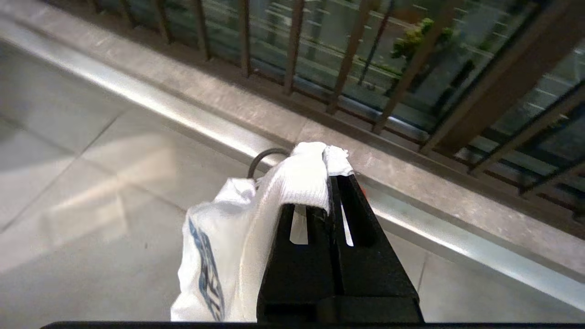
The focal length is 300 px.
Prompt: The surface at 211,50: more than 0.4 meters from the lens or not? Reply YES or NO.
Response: YES

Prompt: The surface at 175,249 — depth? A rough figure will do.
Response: 90 centimeters

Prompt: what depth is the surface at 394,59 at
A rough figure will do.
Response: 62 centimeters

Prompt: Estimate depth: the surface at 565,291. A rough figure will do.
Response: 82 centimeters

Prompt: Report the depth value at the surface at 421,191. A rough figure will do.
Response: 75 centimeters

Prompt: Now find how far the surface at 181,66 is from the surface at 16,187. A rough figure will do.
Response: 67 centimeters

